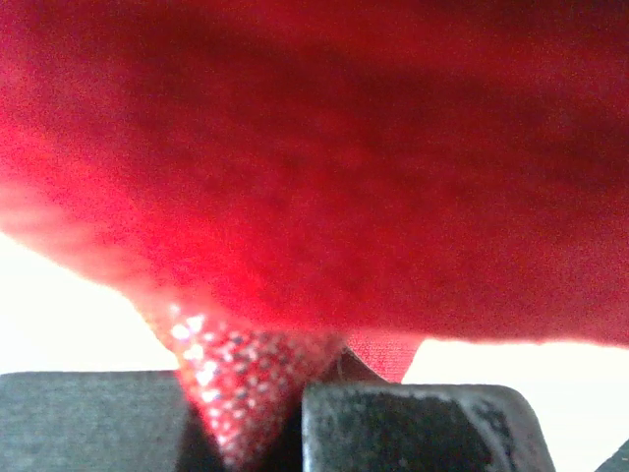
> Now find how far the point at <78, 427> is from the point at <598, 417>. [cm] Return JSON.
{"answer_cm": 29.8}
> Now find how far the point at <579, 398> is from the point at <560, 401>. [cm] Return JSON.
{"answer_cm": 1.1}
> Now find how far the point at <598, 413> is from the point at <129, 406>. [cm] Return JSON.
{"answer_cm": 29.5}
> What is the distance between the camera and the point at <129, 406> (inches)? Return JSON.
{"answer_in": 1.2}
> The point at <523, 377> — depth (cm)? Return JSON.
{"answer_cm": 24.3}
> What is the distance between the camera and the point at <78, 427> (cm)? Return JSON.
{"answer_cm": 3.0}
